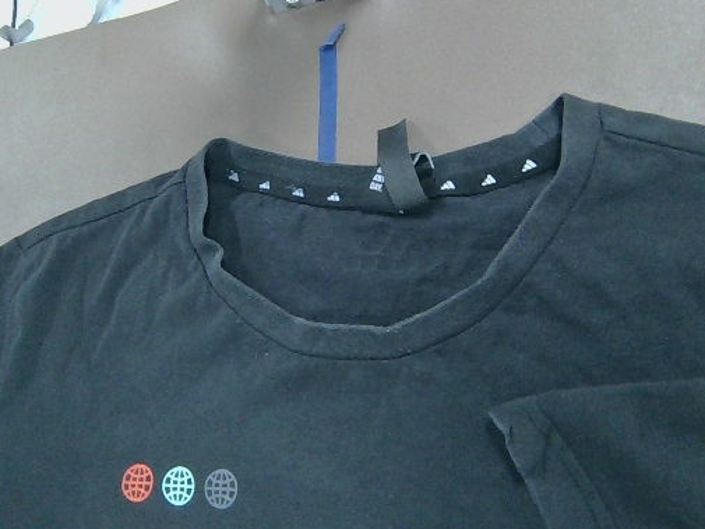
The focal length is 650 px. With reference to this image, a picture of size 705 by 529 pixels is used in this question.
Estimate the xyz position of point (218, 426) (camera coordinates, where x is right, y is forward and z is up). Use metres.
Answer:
(-0.065, 0.311, -0.078)

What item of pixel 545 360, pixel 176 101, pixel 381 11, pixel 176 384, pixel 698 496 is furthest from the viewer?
pixel 176 101

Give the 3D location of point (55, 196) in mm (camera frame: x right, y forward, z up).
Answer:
(-184, 392, 42)

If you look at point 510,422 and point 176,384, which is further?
point 176,384

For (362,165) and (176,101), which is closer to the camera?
(362,165)

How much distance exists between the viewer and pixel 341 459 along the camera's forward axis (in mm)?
290

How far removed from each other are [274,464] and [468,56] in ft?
0.733

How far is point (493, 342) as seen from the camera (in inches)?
11.16

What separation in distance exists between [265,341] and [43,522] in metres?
0.148

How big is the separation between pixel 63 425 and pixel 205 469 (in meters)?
0.090

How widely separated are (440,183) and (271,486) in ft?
0.529

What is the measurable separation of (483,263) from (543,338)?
0.043 metres

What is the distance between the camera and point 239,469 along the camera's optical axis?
0.992 feet

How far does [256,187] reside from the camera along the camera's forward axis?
344 mm

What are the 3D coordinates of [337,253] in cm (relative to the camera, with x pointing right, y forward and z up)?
(-0.8, 31.9, 0.6)

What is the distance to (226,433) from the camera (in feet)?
1.014

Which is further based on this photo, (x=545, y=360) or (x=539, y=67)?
(x=539, y=67)

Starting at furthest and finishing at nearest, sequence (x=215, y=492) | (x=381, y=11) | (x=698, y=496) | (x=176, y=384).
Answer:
(x=381, y=11), (x=176, y=384), (x=215, y=492), (x=698, y=496)

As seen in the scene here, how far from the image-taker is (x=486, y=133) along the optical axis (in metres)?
0.318

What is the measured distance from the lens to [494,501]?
10.48 inches

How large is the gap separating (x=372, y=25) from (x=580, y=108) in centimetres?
12.6

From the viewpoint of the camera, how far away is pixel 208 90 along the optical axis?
378 millimetres

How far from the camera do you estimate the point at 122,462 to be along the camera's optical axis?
0.321 metres
